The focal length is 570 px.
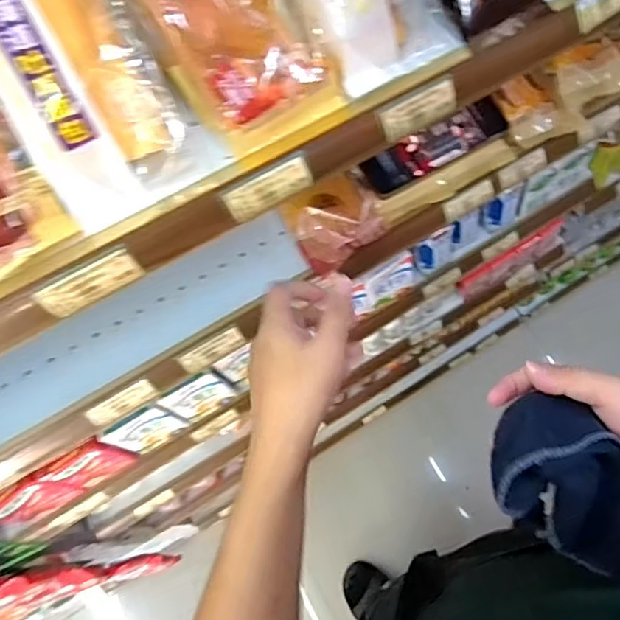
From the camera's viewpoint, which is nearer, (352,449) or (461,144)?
(461,144)

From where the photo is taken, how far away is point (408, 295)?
0.764 meters

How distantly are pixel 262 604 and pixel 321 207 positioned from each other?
12.91 inches

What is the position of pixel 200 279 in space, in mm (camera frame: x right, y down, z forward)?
(-103, -34, 608)

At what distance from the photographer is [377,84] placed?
0.391 meters

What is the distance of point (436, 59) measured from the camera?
39.5cm

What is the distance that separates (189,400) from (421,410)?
2.623 feet

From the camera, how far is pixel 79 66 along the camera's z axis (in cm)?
35.6

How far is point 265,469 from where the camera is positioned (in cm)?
40.7

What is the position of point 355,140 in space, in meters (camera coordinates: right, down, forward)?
(0.036, -0.124, 0.406)

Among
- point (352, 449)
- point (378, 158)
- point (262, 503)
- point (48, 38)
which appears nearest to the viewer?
point (48, 38)

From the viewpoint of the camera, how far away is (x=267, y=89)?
1.180ft

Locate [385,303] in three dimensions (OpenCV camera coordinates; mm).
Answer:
(107, -12, 756)

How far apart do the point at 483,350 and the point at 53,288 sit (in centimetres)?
115.8

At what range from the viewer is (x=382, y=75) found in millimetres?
388

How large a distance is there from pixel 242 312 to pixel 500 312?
738mm

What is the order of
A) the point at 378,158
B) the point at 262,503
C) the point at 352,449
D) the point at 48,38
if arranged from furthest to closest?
the point at 352,449, the point at 378,158, the point at 262,503, the point at 48,38

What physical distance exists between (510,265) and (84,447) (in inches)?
25.95

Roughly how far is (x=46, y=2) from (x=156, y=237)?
0.485ft

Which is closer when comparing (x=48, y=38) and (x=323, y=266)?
(x=48, y=38)

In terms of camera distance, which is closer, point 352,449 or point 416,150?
point 416,150

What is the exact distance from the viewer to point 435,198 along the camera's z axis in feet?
1.823

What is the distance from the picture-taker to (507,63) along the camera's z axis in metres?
0.410
